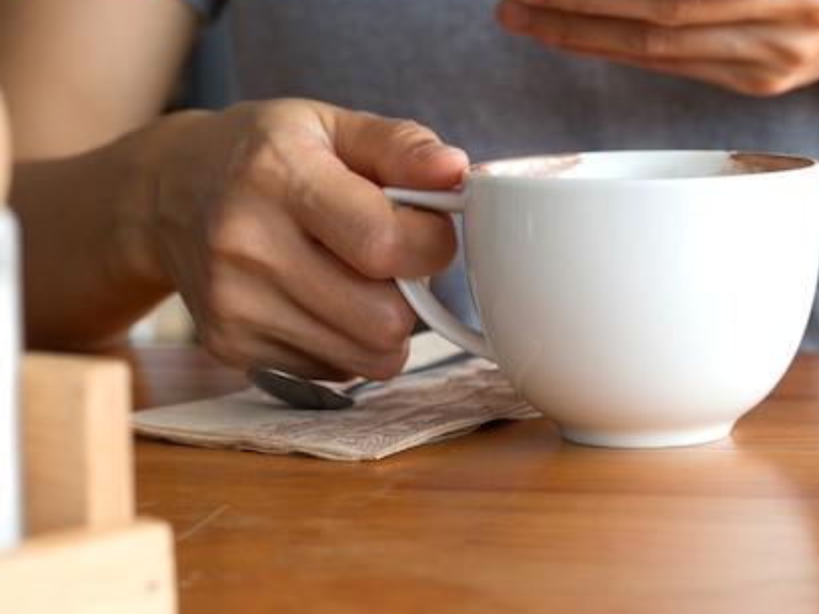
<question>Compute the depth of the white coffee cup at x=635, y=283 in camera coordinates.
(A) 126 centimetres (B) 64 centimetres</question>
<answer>B</answer>
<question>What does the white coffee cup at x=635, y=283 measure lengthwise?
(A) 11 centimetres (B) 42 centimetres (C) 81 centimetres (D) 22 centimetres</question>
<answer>A</answer>
